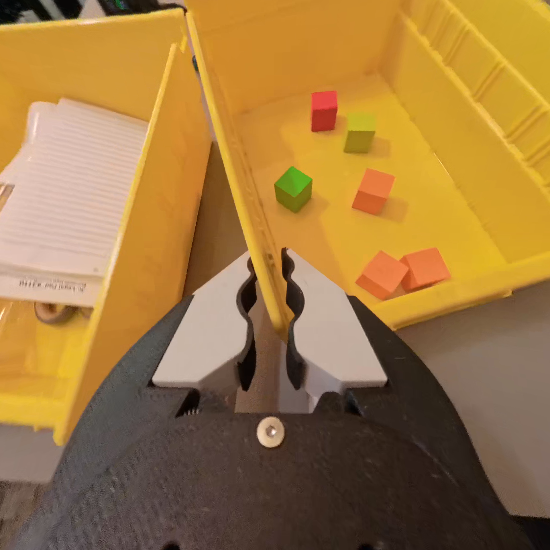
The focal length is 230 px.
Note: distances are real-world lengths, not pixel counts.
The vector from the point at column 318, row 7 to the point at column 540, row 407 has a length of 37.8 cm.
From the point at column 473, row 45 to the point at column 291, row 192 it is 17.4 cm.
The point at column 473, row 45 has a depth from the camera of 17.7 cm.
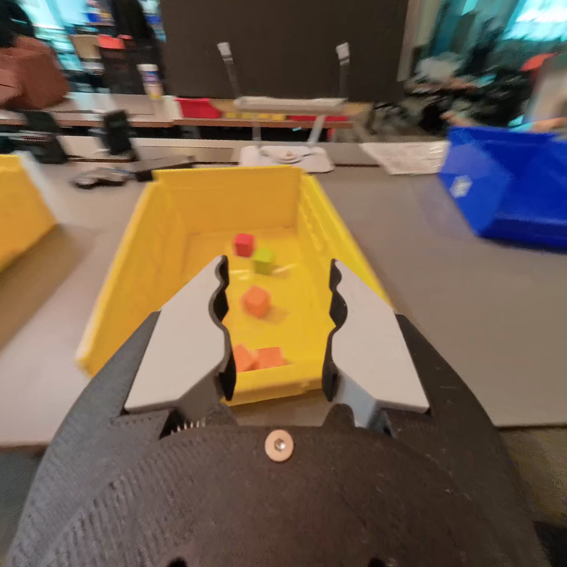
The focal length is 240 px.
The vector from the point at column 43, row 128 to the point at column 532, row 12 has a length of 780.2 cm.
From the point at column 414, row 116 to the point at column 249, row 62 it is 562.0 cm.
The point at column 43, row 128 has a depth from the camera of 54.8 cm.
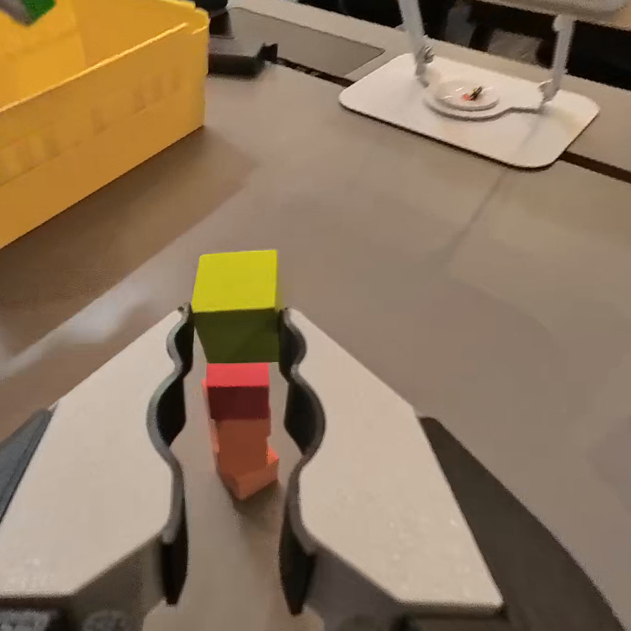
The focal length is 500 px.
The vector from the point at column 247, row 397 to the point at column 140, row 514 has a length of 12.6 cm.
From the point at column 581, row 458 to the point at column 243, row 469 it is 19.0 cm.
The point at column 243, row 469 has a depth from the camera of 23.8 cm.
